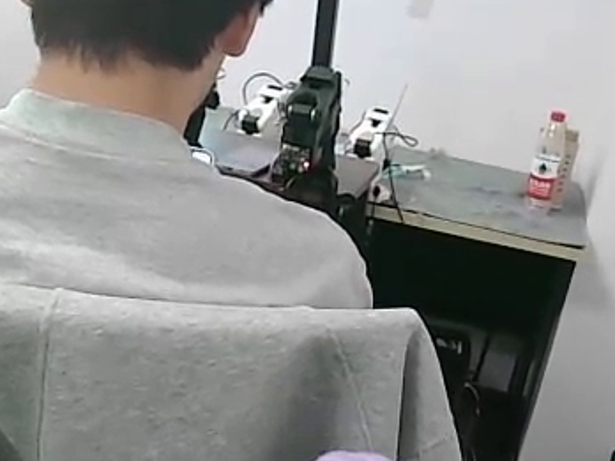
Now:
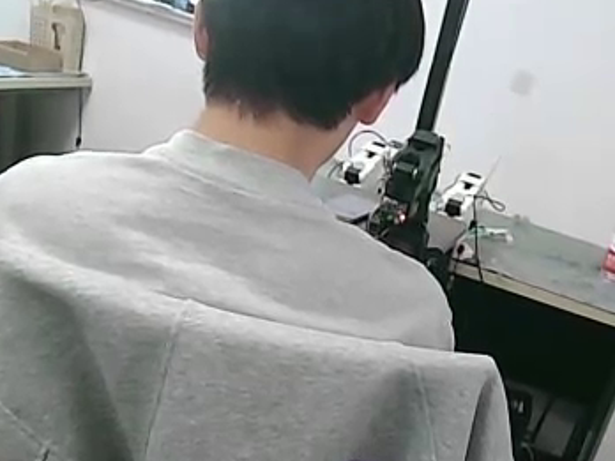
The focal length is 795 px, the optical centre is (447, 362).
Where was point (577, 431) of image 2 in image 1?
[519, 364]
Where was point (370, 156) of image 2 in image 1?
[266, 101]
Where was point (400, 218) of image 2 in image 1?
[304, 165]
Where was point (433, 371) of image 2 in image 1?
[352, 334]
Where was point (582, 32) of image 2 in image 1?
out of view
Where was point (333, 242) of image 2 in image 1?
[219, 202]
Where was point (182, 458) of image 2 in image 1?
out of view
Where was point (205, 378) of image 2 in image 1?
[90, 376]
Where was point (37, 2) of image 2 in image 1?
out of view
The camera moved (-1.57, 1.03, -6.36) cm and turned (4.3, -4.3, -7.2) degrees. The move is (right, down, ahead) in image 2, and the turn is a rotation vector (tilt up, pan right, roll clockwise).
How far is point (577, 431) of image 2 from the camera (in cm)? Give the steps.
In image 1: (519, 364)
Lens distortion: small
Corrected for the turn = (519, 364) rotated by (-4.3, 4.3, 7.2) degrees = (575, 437)
Shift in y = 437 - 431 = 6 px, too small to triangulate
Depth: about 221.5 cm
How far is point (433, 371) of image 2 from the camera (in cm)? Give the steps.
In image 1: (352, 334)
Lens distortion: small
Corrected for the turn = (352, 334) rotated by (-4.3, 4.3, 7.2) degrees = (412, 386)
Shift in x = 412 - 433 = -21 px
Pixels from centre = 412 - 447 = -35 px
Depth = (focal length * move right - pixels from centre * move ahead) / shift = (795 * (-1.57) - (-35) * (-6.36)) / (-21) = (-1248.15 - 222.6) / (-21) = -1470.75 / (-21) = 70.0 cm
